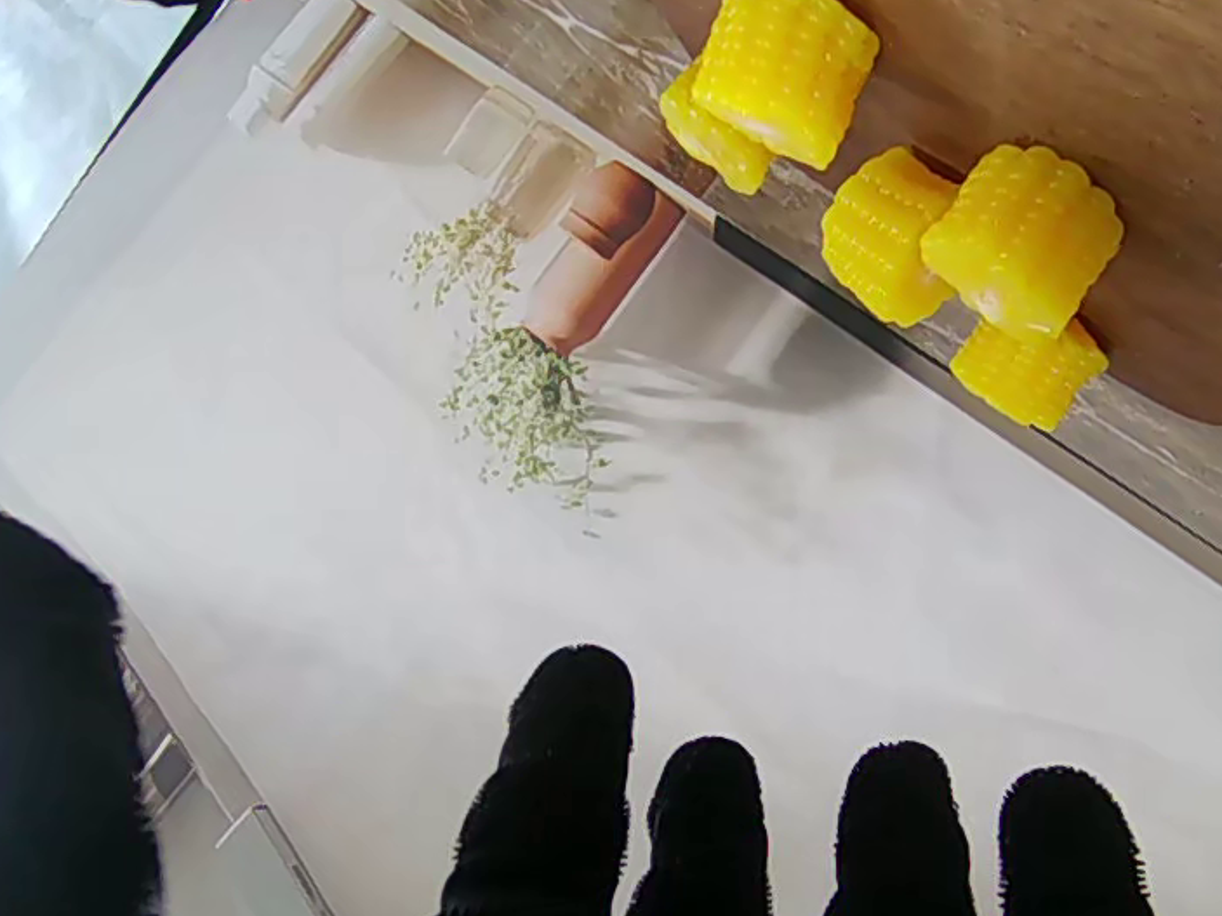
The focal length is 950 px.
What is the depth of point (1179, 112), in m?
0.19
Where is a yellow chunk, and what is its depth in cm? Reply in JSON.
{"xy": [786, 59], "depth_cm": 25.1}
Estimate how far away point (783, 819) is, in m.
0.64
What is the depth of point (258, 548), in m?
0.87
